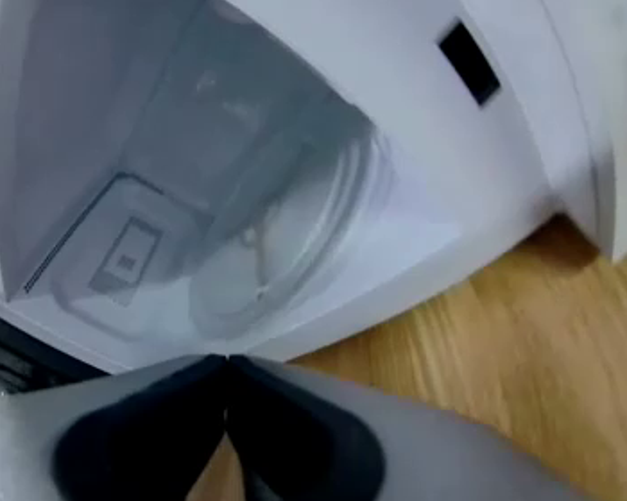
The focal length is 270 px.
Tell me how far it is between the surface at (x=2, y=122) and the surface at (x=292, y=18). Give it in millimetres. Digits only.
119
Tell me how far into the scene the surface at (x=83, y=360) sits, measured from the camera. Give it in millimetres. Digits only.
184
How far does the camera sit from the surface at (x=171, y=122)? Give it in millimetres. Digits only.
282
What's farther from the viewpoint: the surface at (x=206, y=140) or the surface at (x=292, y=18)?
surface at (x=206, y=140)
Need to know how much deeper the surface at (x=181, y=226) is than the surface at (x=185, y=111). Give it in millimetres. Digits only.
92
How far from the camera would you say the surface at (x=2, y=122) is? Give it in millimetres. Digits only.
53
